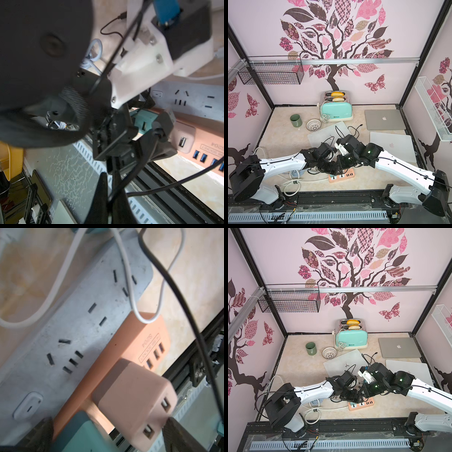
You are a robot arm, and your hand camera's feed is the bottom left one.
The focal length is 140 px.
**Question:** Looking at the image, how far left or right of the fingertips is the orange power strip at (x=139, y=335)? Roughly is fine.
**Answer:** right by 3cm

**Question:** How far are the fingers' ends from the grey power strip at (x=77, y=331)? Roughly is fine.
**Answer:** approx. 6cm

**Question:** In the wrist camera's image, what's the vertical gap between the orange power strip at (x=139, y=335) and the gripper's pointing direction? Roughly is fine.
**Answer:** up by 4cm

